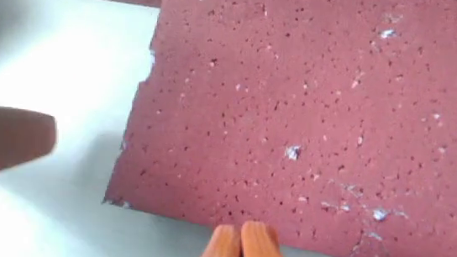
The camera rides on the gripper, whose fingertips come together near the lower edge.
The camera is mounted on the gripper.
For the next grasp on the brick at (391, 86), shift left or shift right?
right
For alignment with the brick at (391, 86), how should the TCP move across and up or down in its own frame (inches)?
right: 2.5in and up: 1.3in
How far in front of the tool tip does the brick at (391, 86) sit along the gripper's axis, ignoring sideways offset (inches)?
2.9in
